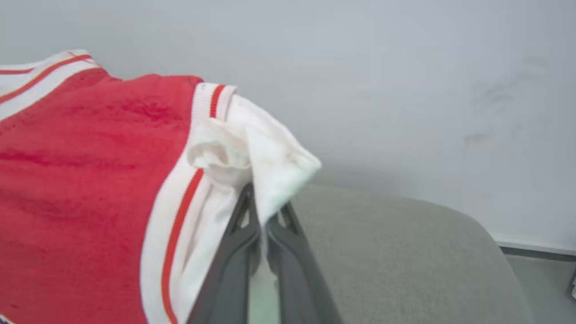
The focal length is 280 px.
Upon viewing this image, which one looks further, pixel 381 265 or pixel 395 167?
pixel 395 167

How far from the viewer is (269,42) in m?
0.42

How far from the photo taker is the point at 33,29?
0.39m

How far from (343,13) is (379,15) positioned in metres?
0.05

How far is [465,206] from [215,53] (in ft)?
2.09

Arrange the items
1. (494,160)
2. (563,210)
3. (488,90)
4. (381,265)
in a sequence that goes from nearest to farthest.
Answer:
1. (381,265)
2. (488,90)
3. (494,160)
4. (563,210)

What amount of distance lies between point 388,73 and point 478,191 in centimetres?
37.9

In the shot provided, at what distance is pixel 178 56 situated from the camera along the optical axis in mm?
430

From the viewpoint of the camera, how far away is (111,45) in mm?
414

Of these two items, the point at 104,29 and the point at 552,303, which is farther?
the point at 552,303

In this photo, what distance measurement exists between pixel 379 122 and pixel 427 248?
0.766ft

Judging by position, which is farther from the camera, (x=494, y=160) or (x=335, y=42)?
(x=494, y=160)

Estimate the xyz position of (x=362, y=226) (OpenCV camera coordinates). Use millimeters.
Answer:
(98, 86, 379)

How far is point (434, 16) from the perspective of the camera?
15.58 inches

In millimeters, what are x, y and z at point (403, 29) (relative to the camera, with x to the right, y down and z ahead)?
(158, -183, 407)

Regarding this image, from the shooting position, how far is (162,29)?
40.2 cm

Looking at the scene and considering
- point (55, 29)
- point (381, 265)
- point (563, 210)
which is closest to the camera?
point (381, 265)

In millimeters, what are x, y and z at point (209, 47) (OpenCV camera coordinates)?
(-119, -175, 421)

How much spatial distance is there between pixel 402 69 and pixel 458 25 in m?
0.08

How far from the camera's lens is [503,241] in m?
0.77

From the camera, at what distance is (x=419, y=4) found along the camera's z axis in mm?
385

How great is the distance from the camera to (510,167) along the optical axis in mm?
590

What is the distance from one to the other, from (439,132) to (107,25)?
57.6 cm
